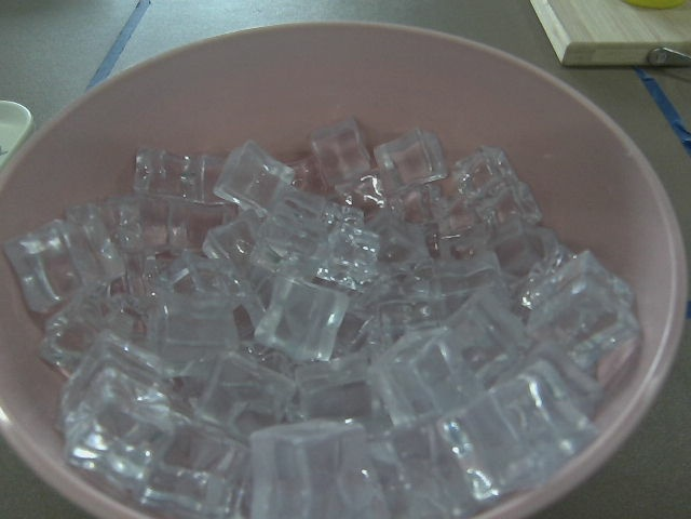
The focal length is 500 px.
how far is the ice located at [253, 178] from the pink bowl located at [267, 85] in real life
[A] 4 centimeters
[B] 3 centimeters
[A]
distance camera the pink bowl located at [267, 85]
[A] 10 centimeters
[B] 22 centimeters
[C] 46 centimeters
[D] 99 centimeters
[B]
